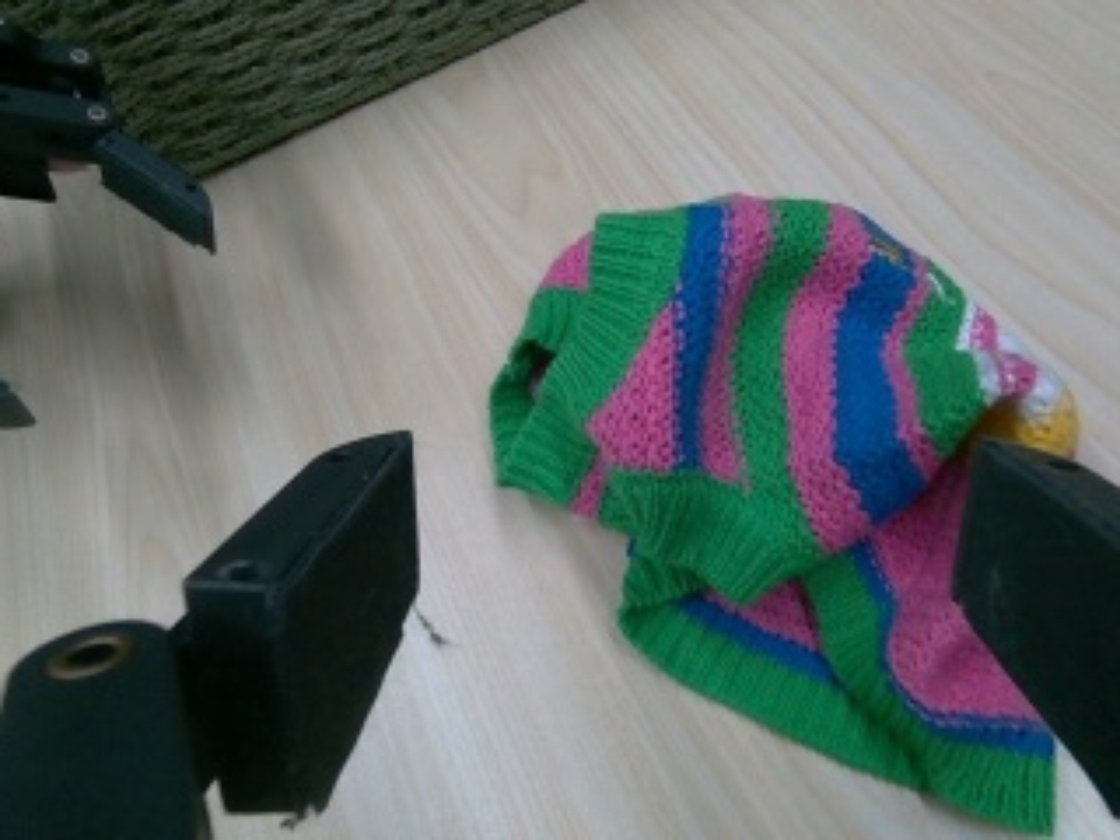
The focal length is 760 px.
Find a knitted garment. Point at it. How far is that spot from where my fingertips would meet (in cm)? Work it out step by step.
Where the fingertips would meet: at (671, 478), depth: about 11.2 cm
Knitted garment: at (757, 372), depth: about 20.1 cm
Ahead = object depth - fingertip depth = 20.1 - 11.2 = 8.9 cm
Right of the fingertips: about 3.0 cm
Down from the fingertips: about -2.1 cm
Distance = sqrt(ahead^2 + right^2 + down^2) = sqrt(8.9^2 + 3.0^2 + (-2.1)^2) = 9.6 cm
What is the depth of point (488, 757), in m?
0.207
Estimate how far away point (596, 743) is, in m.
0.204
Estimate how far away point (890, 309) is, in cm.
19.9
